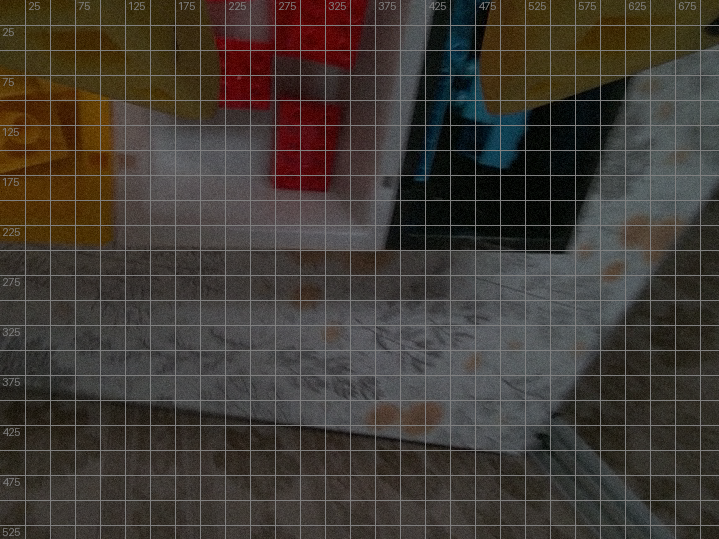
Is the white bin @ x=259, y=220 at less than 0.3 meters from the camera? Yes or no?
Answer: yes
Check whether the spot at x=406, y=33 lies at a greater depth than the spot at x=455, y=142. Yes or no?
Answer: no
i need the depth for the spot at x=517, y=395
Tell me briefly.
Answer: The spot at x=517, y=395 sits about 0.465 meters away.
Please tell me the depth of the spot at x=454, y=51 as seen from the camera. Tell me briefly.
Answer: Approximately 0.269 meters.
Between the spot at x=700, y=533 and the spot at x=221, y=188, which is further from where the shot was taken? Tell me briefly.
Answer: It would be the spot at x=700, y=533.
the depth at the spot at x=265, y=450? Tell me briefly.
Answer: I'd say 0.374 meters.
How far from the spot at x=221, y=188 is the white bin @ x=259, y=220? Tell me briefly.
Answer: That's roughly 0.045 meters.
